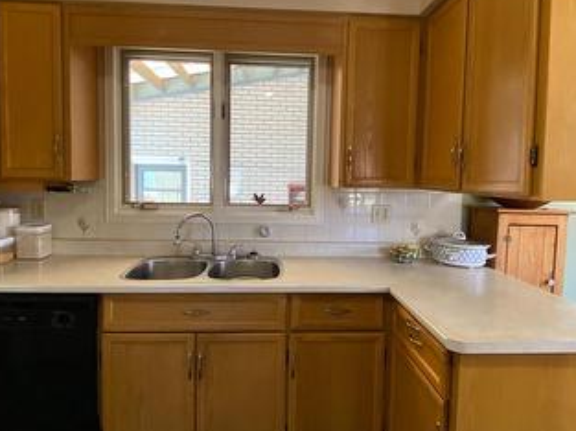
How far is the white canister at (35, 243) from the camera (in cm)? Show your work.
Edges: (15, 240), (52, 240)
Actual size ≈ 20.2 cm
Size in the image = 52 − 15 = 37 px
Focal length ≈ 400 px
Depth = focal length × actual size ÷ size in the image = 400 × 20.2 ÷ 37 = 218.4 cm
